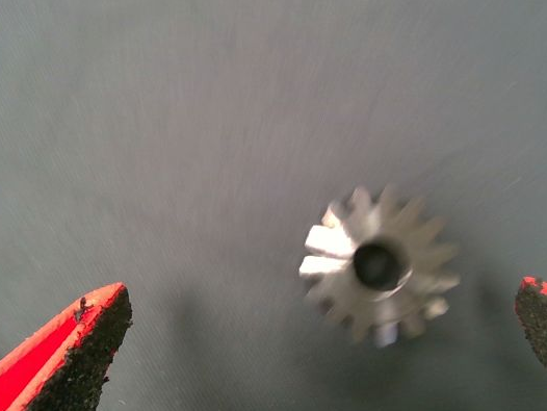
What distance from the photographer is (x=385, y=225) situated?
10.9cm

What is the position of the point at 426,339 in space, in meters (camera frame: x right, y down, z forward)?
(0.051, 0.044, 0.131)

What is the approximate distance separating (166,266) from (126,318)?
0.045 meters

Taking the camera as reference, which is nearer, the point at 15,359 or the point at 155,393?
the point at 15,359

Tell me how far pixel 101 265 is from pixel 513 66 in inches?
5.94

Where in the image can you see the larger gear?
(378, 266)

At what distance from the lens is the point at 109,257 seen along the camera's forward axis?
0.462ft

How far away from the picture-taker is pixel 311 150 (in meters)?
0.129

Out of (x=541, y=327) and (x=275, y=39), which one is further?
(x=275, y=39)

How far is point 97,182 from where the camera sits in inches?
5.65

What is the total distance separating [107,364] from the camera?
8.7 centimetres

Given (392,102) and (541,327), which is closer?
(541,327)

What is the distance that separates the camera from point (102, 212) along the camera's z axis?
143 mm

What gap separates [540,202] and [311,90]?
80 millimetres

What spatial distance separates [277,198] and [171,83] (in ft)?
0.180

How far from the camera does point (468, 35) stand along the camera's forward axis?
121mm

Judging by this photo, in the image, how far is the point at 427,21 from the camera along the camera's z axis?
122mm

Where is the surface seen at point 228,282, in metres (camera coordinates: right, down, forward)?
(-0.015, 0.026, 0.139)
